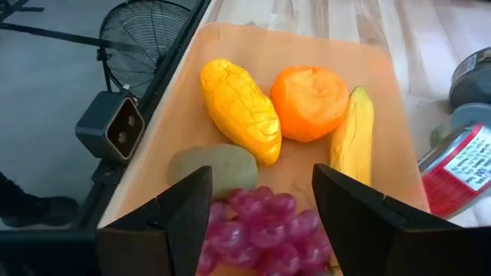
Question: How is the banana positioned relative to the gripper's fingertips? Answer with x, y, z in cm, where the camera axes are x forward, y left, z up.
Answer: (10.5, -8.1, 1.4)

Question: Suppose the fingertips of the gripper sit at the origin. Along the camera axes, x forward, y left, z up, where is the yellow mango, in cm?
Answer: (10.2, 1.5, 4.0)

